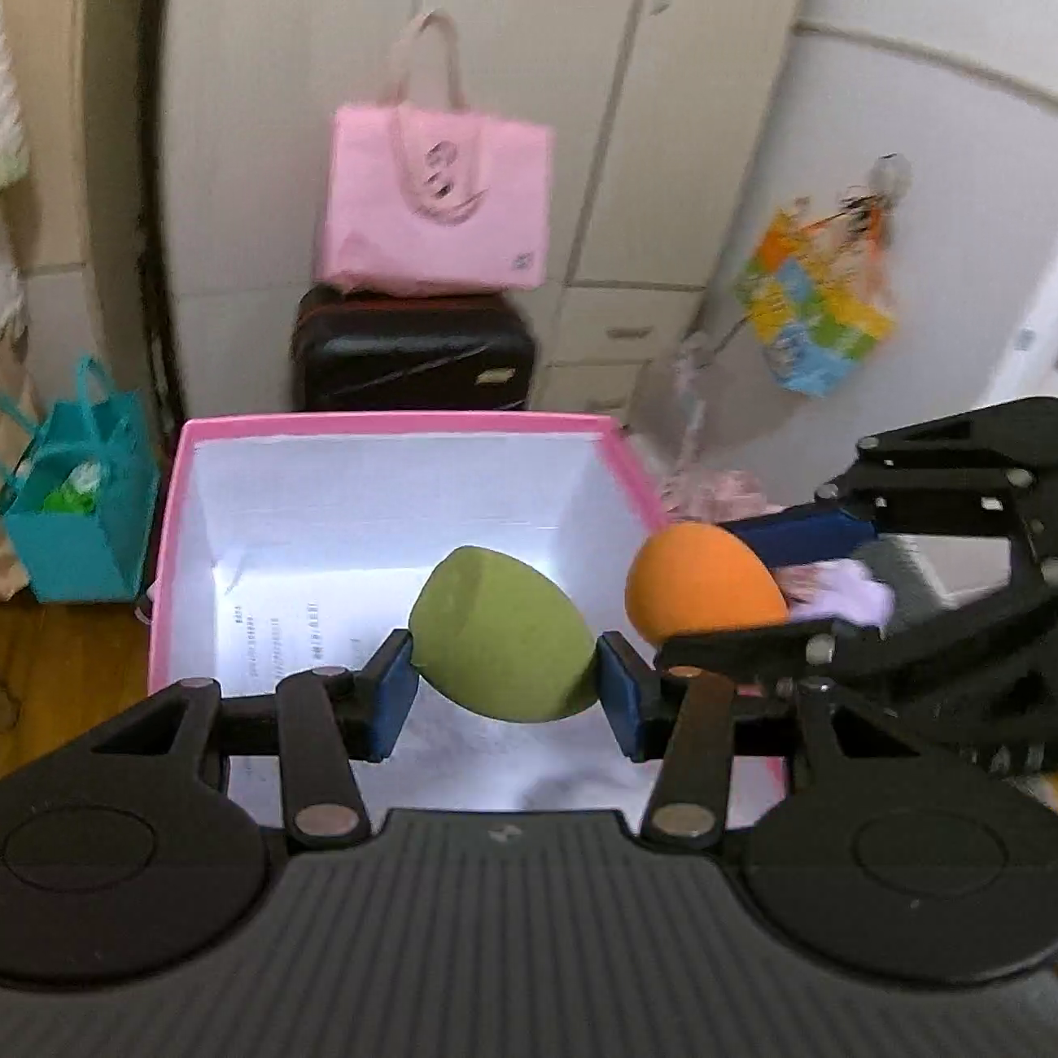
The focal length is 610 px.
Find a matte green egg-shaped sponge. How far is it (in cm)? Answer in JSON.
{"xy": [500, 640], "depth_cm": 13.7}
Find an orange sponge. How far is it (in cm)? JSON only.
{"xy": [694, 578], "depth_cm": 15.1}
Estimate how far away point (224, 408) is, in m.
0.99
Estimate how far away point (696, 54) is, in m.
0.80
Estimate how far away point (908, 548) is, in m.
0.47
